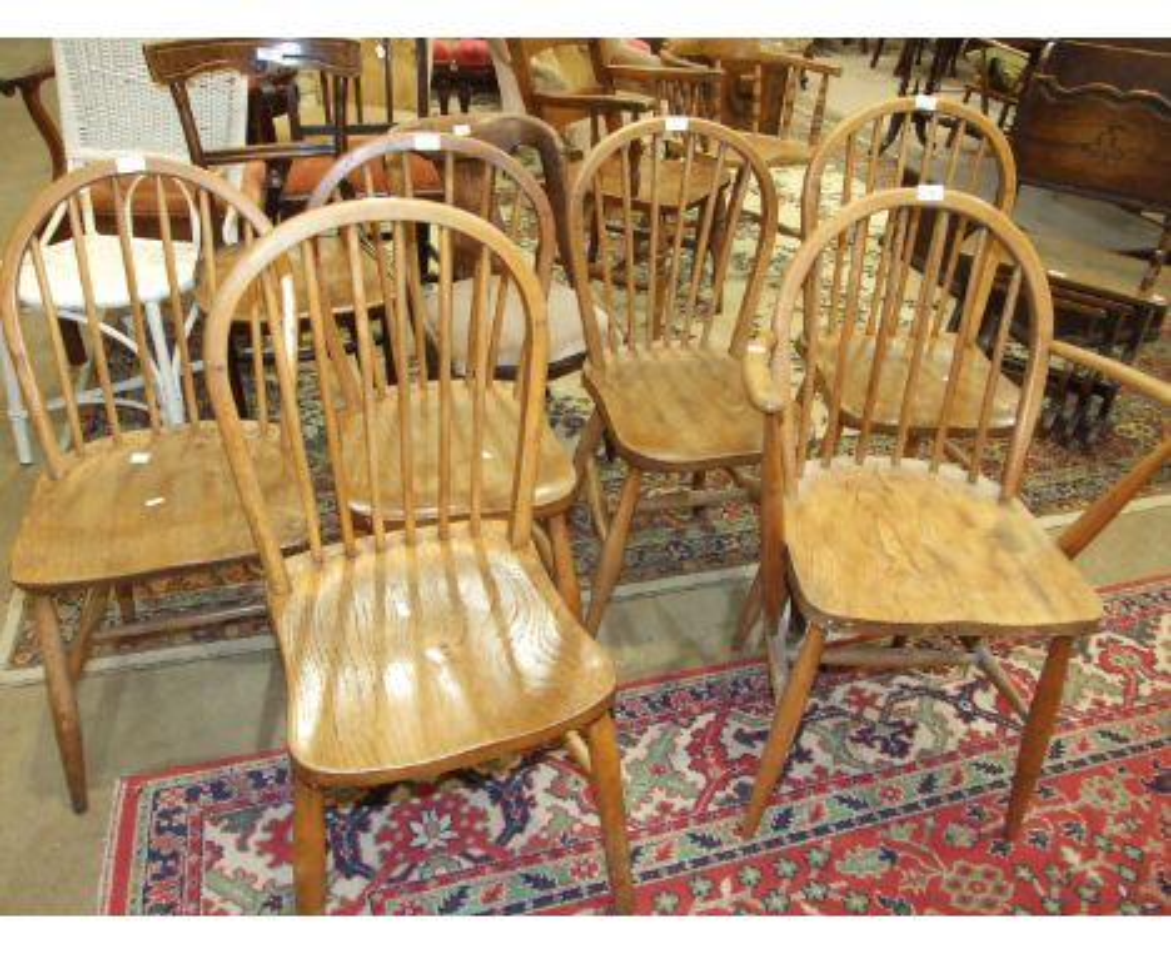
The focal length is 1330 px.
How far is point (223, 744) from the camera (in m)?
2.165
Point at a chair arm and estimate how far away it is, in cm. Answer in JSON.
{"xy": [596, 101], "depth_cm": 301.4}
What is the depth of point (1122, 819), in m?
2.101
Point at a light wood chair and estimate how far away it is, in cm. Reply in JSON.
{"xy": [439, 579], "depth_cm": 184.0}
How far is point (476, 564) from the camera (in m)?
1.866
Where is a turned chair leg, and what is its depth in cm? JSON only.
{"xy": [61, 699], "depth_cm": 193.8}
